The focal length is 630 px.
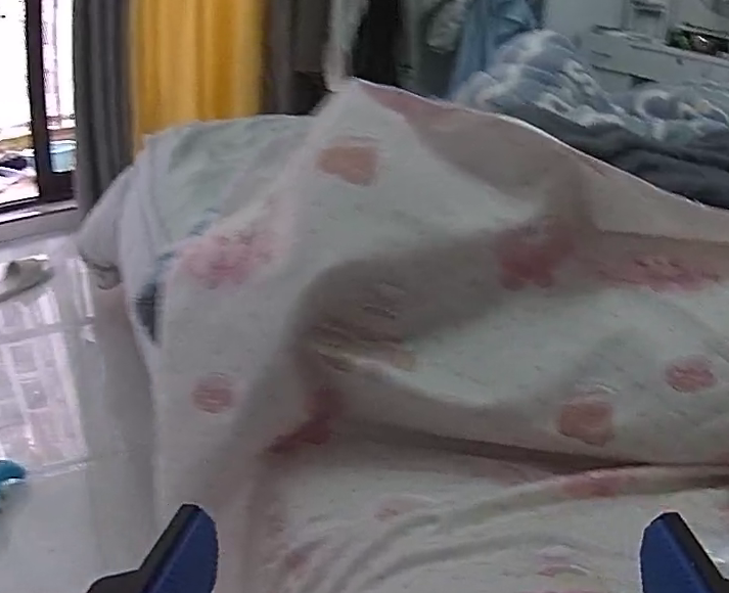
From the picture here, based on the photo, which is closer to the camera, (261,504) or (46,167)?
(261,504)

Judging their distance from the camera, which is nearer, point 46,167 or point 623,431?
point 623,431

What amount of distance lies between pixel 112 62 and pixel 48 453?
113.8 cm

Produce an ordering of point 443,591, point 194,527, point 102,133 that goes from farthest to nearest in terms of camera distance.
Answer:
point 102,133
point 443,591
point 194,527

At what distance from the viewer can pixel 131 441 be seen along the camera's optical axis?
3.282 ft

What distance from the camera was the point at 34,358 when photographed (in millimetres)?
1223

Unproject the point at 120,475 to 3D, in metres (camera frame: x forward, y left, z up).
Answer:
(0.922, 0.395, -0.276)

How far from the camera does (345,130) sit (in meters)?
0.326

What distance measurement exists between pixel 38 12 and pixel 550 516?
2.140 meters

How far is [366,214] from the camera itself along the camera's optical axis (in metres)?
0.307

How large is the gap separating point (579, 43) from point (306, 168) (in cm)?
245.9

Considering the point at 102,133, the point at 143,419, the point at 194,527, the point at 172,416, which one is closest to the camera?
the point at 194,527

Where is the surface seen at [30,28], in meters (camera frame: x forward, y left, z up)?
(1.733, 1.115, 0.897)

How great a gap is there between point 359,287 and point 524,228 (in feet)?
0.325

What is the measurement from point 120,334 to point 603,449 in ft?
3.982

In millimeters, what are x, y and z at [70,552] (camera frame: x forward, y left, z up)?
(769, 426, -349)

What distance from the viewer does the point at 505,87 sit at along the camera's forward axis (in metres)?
0.713

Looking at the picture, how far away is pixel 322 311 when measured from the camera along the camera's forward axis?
11.93 inches

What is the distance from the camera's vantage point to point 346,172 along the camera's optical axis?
31.4 centimetres

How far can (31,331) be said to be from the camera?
1328 mm

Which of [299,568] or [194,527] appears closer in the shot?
[194,527]

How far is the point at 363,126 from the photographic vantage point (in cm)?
32.8

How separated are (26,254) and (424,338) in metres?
1.789
